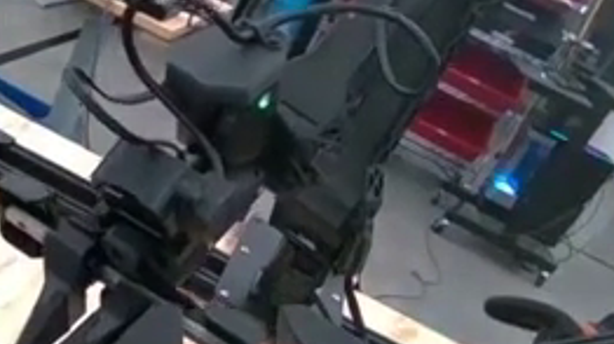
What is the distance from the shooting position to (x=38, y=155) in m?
0.77

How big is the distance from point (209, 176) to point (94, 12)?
1838mm

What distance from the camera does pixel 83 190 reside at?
29.52 inches

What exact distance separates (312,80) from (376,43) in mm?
54

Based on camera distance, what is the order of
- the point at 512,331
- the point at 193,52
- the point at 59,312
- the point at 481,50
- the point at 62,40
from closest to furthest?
the point at 59,312
the point at 193,52
the point at 512,331
the point at 62,40
the point at 481,50

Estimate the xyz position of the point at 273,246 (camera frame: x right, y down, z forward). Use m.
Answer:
(-0.035, 0.073, 0.736)

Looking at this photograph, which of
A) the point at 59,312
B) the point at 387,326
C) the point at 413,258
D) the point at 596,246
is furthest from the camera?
the point at 596,246

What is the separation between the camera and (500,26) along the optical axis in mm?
4172

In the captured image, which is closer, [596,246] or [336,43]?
[336,43]

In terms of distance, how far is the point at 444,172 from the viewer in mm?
4503

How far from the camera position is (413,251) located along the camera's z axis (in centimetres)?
358.0

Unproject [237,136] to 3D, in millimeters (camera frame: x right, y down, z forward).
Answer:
(-41, -20, 436)

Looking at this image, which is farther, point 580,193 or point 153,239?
point 580,193

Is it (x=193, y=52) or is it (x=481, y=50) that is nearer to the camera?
(x=193, y=52)

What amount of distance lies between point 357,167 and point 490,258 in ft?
11.43

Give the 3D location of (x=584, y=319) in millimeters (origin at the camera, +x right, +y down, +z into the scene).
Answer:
(1239, 682, 3718)

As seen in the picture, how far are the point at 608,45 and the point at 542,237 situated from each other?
1027mm

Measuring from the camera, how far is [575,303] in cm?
387.2

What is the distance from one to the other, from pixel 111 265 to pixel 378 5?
0.27 meters

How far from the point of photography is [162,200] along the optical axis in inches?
15.12

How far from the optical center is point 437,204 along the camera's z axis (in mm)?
4364

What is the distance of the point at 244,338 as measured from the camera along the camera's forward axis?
391 millimetres

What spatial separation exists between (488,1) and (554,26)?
3744mm
